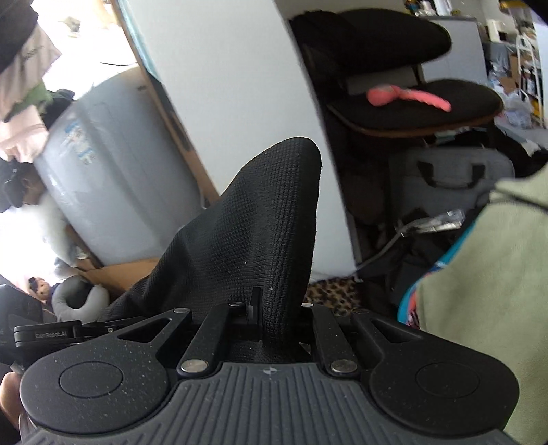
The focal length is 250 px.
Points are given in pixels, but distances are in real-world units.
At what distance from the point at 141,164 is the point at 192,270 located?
0.697 metres

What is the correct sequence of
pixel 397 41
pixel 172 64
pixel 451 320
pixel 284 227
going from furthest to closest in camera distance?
pixel 397 41
pixel 172 64
pixel 451 320
pixel 284 227

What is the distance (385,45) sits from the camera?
601mm

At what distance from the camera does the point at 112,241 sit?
30.74 inches

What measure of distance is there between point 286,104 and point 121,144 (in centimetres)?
53.9

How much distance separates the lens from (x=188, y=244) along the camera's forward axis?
0.175 meters

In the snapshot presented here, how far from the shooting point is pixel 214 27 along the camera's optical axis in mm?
303

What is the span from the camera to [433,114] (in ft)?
1.465

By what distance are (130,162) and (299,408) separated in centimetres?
80.4

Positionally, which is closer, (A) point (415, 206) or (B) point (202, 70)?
(B) point (202, 70)

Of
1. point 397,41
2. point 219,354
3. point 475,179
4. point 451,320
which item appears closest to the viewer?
point 219,354

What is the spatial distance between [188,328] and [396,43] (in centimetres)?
92.8

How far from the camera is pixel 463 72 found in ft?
2.803

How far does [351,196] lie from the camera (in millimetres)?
792

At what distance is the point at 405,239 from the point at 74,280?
1.326m

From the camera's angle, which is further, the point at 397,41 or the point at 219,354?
the point at 397,41

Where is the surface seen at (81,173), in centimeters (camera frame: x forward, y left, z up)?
(61.3, 58.8, 18.4)

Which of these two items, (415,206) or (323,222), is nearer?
(323,222)

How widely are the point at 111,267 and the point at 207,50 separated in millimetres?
872

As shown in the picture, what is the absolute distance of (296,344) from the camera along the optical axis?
8.8 centimetres

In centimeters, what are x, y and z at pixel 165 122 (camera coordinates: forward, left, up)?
(74.6, 35.5, 37.1)

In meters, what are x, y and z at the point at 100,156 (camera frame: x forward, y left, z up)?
(0.585, 0.490, 0.219)

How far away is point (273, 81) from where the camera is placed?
0.363 metres
